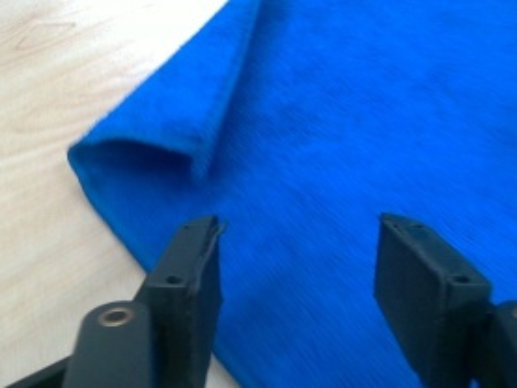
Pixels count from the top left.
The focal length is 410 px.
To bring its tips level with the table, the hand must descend 3.0 cm.
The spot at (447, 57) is 0.0 cm above the table.
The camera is 13.2 cm above the table.
